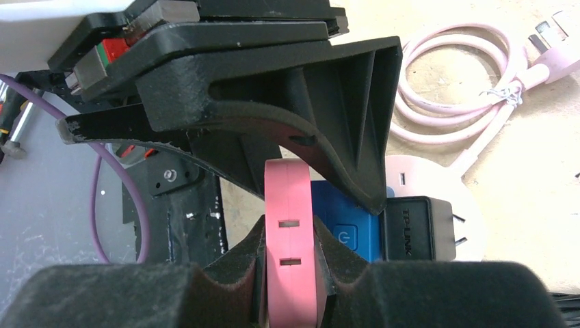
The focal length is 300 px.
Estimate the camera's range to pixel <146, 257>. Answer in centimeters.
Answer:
About 30.3 centimeters.
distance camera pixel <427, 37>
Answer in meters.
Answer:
About 0.247 meters.
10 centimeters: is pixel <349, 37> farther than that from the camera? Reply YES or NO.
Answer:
YES.
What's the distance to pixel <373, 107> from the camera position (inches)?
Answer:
About 5.1 inches.
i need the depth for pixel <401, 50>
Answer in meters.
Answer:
About 0.120 meters.
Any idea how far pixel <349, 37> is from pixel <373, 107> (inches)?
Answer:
About 7.0 inches.
